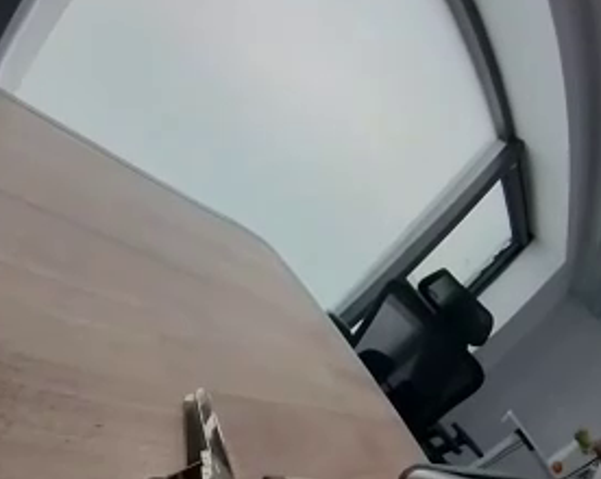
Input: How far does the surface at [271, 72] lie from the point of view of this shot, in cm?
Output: 92.2
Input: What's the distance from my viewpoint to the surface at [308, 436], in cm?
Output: 23.0
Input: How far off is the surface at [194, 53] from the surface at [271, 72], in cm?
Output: 21.9
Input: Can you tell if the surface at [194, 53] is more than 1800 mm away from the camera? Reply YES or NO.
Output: NO
